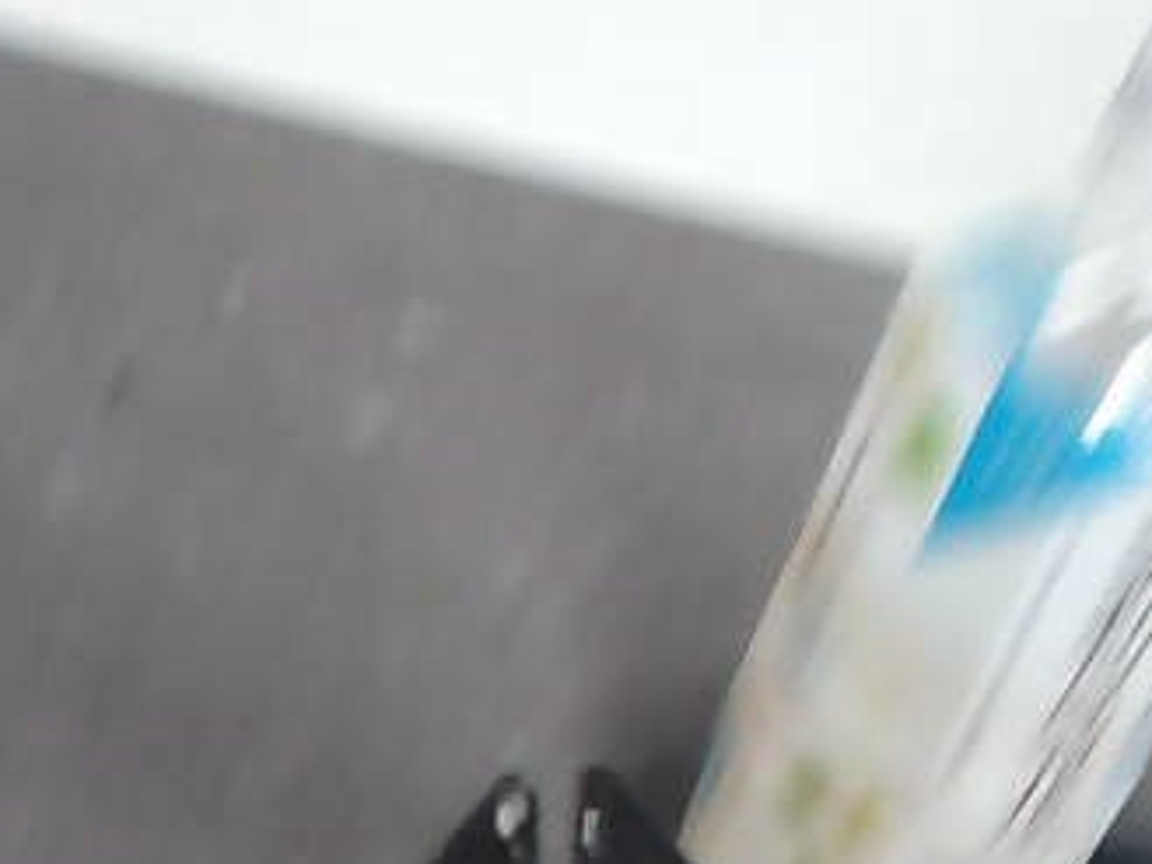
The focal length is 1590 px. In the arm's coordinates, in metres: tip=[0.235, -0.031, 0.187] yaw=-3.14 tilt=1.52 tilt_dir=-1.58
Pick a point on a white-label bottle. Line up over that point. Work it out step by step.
White-label bottle: at (1031, 561)
Going straight down, the gripper lands: below the image
Offset right in the image ≈ 0.070 m
Offset up in the image ≈ 0.095 m
Image right, in the arm's axes = (cos(yaw), sin(yaw)) = (cos(-3.14), sin(-3.14)) = (-1.000, -0.002)
Image up, in the arm's axes = (-sin(yaw), cos(yaw)) = (0.002, -1.000)
Move = offset right × image right + offset up × image up = 0.070 × (-1.000, -0.002) + 0.095 × (0.002, -1.000) = (-0.070, -0.095) m
Target = tip + move = (0.235, -0.031) + (-0.070, -0.095) = (0.165, -0.126) m
Length of the move = √((-0.070)² + (-0.095)²) = 0.118 m
Already lined up (within 0.02 m)? 0.118 ≥ 0.02, so no
